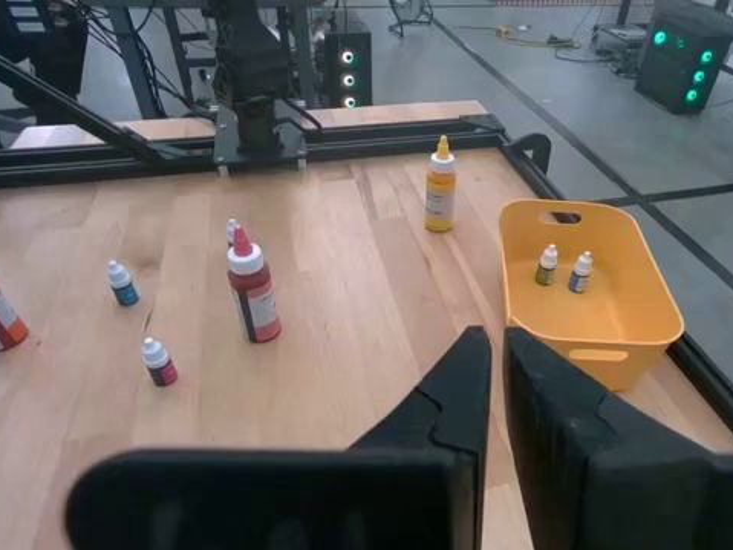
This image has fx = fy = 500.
> will need to grip the taller red bottle at column 251, row 282, how wide is it
[cm]
about 3.3 centimeters
> How far into the scene is the taller red bottle at column 251, row 282, counting from the camera, in cm?
about 42.2 centimeters
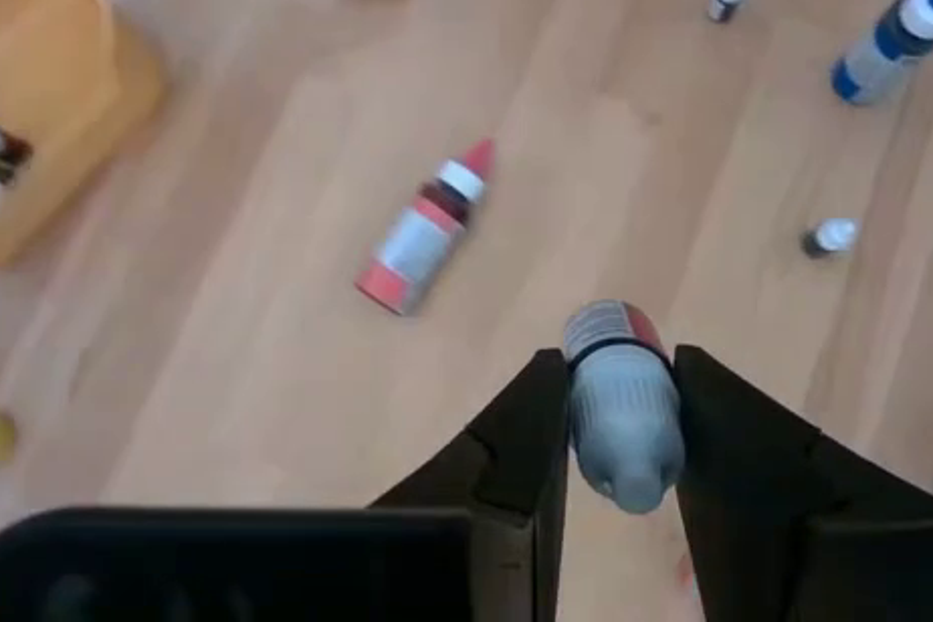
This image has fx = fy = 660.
> will need to grip the small bottle at column 431, row 227, how wide is it
[cm]
about 3.4 centimeters
> How far into the scene is the small bottle at column 431, row 227, counting from the camera, in cm?
about 38.8 centimeters
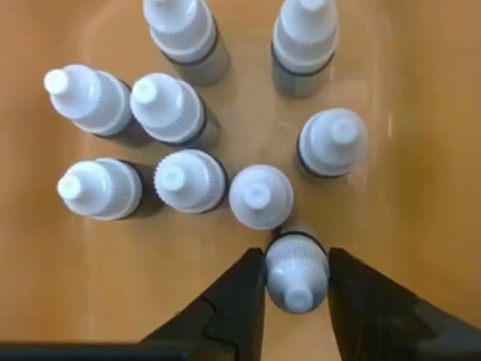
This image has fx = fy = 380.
> will need to grip the white cap at column 261, row 192, how wide is it
[cm]
about 1.6 centimeters
> How far into the scene is the white-capped bottle at column 185, row 32, counting from the camera, in cm?
about 9.5 centimeters
